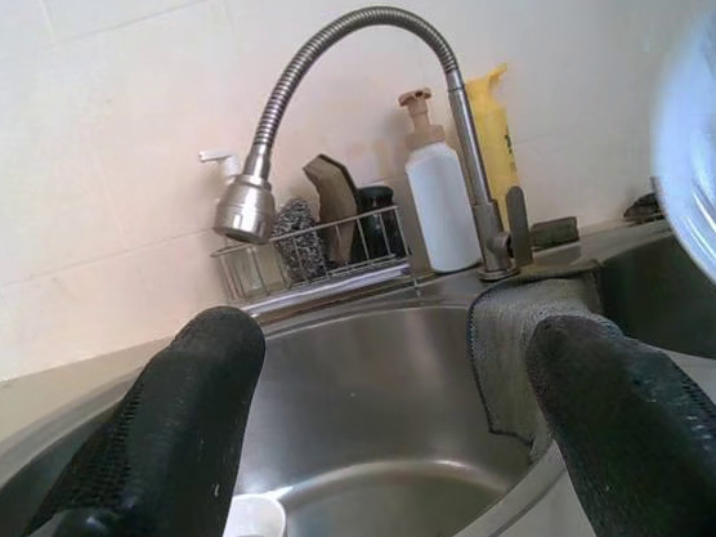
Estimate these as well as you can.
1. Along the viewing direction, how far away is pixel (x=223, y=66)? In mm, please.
around 581mm
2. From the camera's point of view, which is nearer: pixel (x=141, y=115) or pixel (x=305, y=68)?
pixel (x=305, y=68)
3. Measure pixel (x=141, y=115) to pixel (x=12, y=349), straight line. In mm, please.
around 323mm
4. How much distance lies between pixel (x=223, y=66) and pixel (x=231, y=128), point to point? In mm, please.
around 67mm
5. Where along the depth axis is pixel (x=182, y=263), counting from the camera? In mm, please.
around 615mm
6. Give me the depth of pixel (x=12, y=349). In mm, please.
around 630mm
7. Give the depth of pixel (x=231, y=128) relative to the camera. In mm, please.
around 590mm
